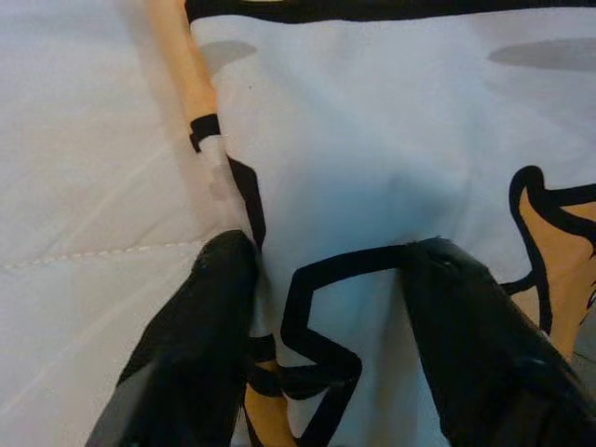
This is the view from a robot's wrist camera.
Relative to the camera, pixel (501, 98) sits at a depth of 103 millimeters.
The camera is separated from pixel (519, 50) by 103 millimeters.
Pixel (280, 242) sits 88 millimeters from the camera.
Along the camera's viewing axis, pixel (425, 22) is 94 millimeters out.
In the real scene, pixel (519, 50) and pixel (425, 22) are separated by 30 millimeters, point to point.
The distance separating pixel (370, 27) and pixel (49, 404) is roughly 123 millimeters.
